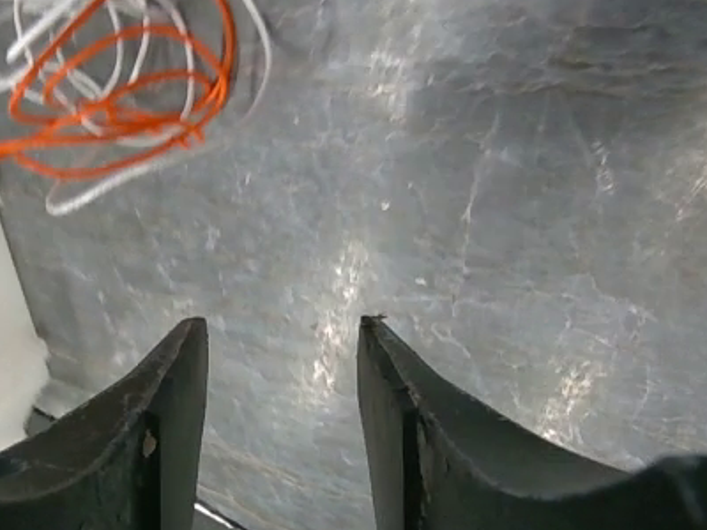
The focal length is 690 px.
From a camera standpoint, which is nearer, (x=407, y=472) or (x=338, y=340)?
(x=407, y=472)

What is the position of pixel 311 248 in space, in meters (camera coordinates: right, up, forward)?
(-0.013, 0.005, 0.214)

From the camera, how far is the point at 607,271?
0.584 ft

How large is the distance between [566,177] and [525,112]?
19 millimetres

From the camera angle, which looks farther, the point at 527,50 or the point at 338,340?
the point at 338,340

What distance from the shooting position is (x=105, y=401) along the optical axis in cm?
9.6

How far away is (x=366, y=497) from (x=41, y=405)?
0.193 metres

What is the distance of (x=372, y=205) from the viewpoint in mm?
195

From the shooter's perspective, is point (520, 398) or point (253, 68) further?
point (520, 398)

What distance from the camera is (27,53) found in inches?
8.30

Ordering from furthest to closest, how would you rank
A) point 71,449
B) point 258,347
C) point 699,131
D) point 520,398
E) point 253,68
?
1. point 258,347
2. point 520,398
3. point 253,68
4. point 699,131
5. point 71,449

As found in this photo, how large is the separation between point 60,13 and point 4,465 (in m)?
0.154

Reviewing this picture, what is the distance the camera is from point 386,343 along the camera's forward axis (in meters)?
0.127

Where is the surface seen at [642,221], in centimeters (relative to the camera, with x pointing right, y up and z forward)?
(6.7, 1.0, 16.7)

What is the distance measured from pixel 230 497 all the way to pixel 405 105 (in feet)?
0.761

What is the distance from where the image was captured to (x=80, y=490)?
0.063m

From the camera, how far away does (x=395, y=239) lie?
0.200 metres

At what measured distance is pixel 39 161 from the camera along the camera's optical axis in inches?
9.59

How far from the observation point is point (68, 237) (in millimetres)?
264

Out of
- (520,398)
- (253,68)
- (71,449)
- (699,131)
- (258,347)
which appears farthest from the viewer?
(258,347)

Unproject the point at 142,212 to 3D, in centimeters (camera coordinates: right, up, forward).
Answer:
(-7.4, 1.8, 23.8)

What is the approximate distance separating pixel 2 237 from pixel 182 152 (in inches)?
4.61

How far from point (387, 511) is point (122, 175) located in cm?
16.2
